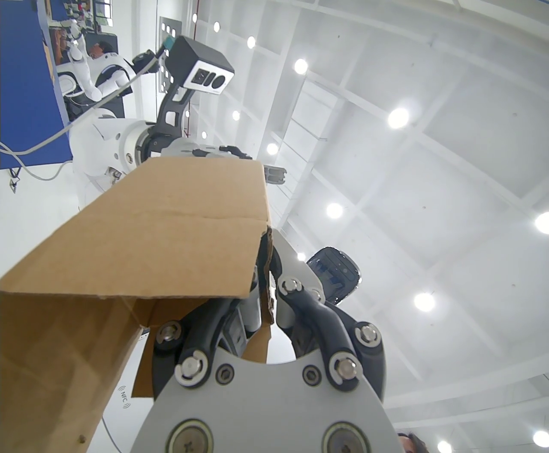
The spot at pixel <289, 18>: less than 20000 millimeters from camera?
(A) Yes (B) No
A
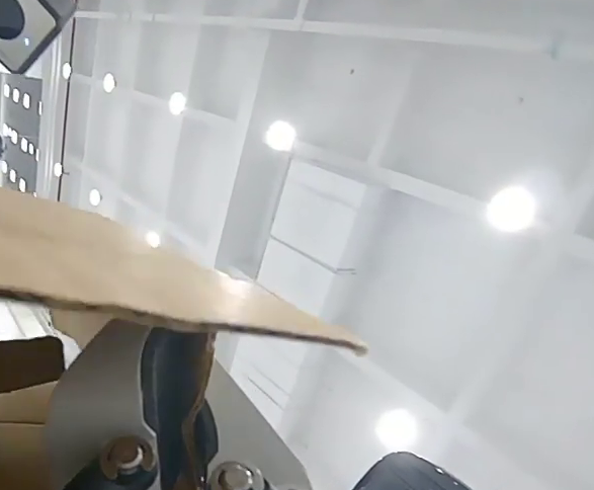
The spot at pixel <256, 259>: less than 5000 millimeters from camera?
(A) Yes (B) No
B
